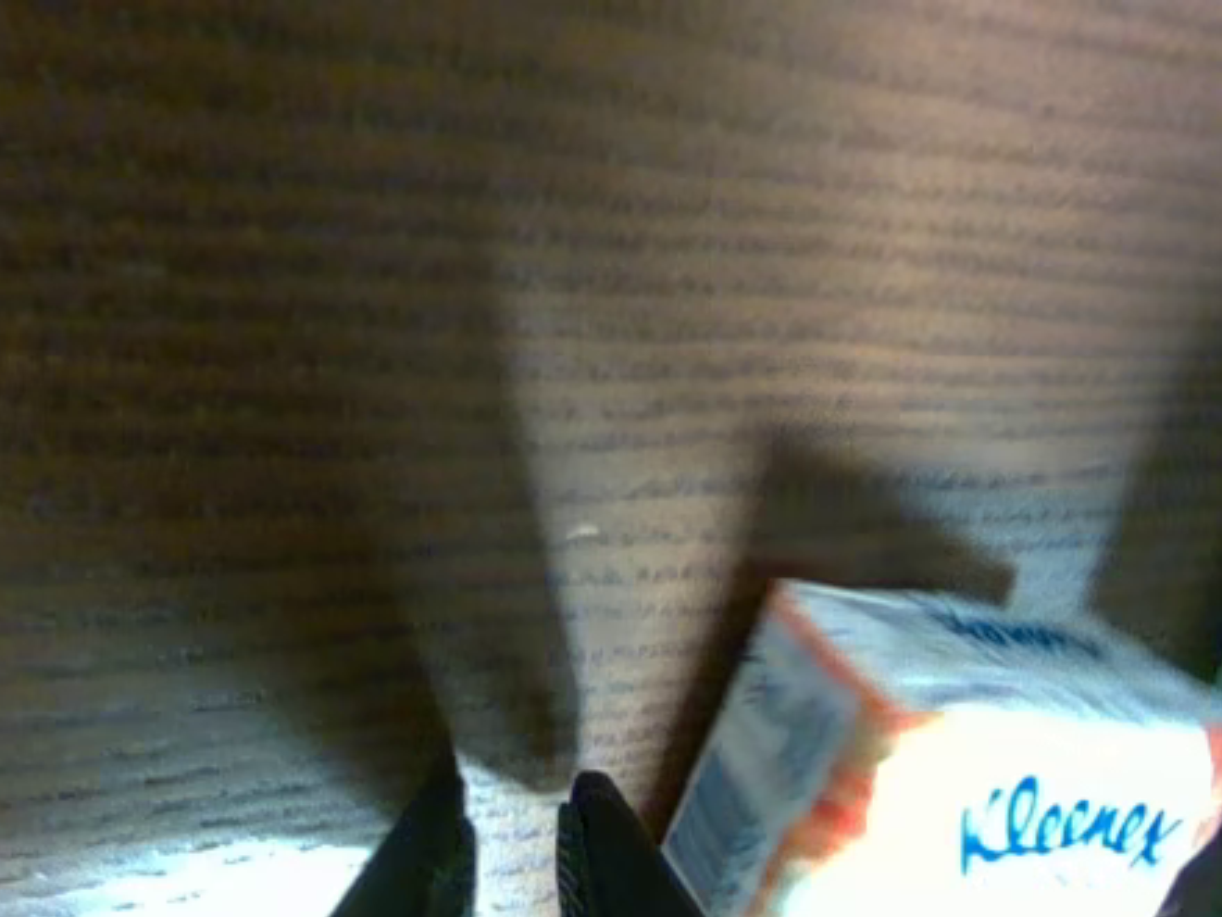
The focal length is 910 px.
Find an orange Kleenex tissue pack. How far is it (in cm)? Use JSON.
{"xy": [965, 779], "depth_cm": 7.4}
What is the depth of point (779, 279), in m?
0.080
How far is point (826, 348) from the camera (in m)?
0.086
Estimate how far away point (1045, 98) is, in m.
0.082
